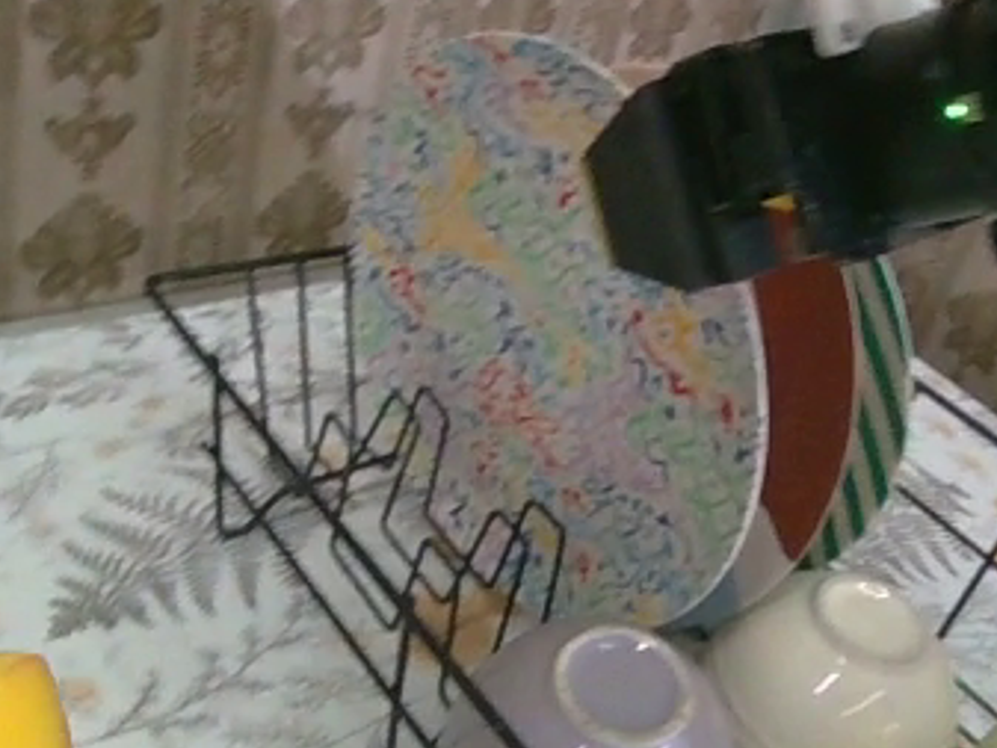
The gripper lines up with the striped plate at (865, 421) by moving to the right.
If the striped plate at (865, 421) were picked up and set down at the floral plate at (534, 335), it would have traveled across the image to the left.
